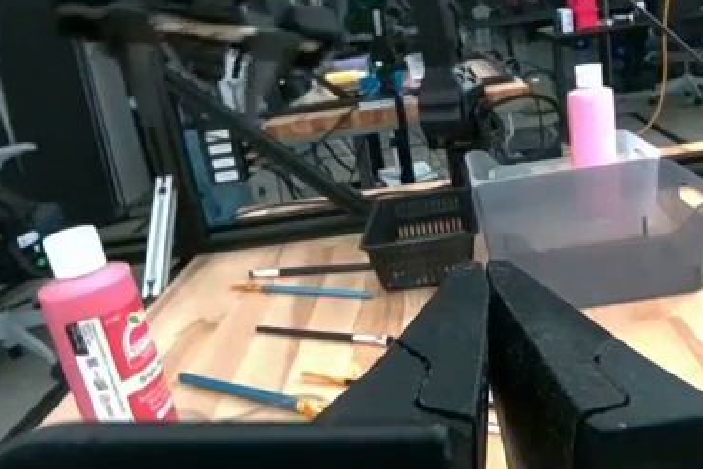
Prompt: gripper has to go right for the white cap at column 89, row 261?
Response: No.

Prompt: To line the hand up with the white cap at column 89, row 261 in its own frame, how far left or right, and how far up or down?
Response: Left: 19.2 centimetres, down: 8.8 centimetres.

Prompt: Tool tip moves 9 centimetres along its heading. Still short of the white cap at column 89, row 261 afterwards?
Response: Yes.

